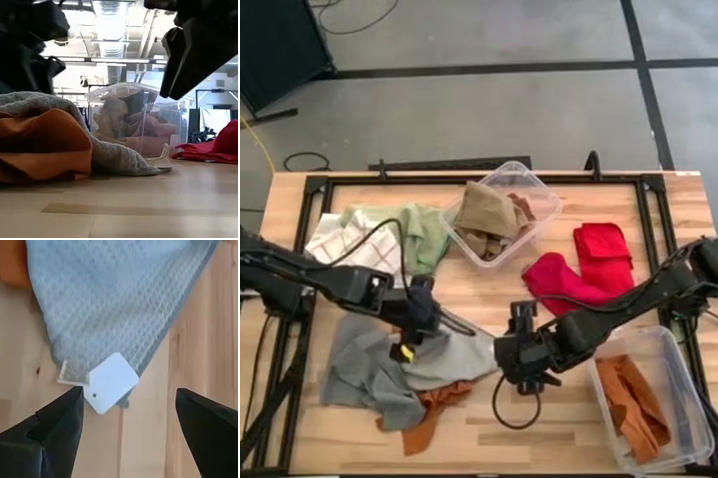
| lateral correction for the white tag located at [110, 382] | Left |
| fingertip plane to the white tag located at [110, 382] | 81 millimeters |
